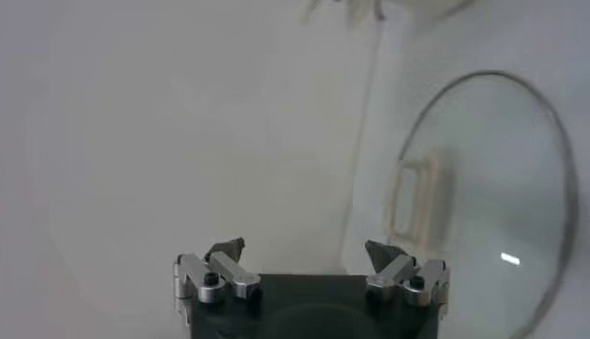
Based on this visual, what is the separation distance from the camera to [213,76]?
0.669 metres

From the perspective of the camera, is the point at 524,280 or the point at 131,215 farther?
the point at 131,215

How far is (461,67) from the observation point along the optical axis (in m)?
0.358

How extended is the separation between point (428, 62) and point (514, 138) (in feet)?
0.662

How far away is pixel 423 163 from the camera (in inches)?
16.44

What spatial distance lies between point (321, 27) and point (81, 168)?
0.602 m

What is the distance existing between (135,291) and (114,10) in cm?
60.8

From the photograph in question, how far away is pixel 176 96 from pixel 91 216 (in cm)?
32.3

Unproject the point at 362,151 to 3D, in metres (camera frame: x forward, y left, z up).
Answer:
(0.660, -0.143, 0.039)

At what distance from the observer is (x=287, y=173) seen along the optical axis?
2.289ft

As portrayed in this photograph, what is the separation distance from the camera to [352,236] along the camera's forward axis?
66.3 cm

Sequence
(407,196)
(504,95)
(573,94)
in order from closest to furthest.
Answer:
(573,94), (504,95), (407,196)

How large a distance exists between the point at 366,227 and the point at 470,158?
29.3 cm

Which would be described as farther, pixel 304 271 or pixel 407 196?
pixel 304 271

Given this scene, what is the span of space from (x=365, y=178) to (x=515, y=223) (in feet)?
1.213

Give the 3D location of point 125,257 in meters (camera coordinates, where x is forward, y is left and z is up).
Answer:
(0.687, 0.376, -0.195)

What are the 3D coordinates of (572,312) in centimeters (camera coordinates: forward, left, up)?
(20.9, -18.7, -9.7)

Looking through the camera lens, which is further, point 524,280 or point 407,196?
point 407,196

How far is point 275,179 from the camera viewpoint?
697mm

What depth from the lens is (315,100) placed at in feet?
2.262

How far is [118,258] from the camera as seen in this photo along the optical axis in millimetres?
686

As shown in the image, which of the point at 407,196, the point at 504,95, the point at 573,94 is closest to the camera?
the point at 573,94

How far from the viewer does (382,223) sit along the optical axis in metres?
0.520
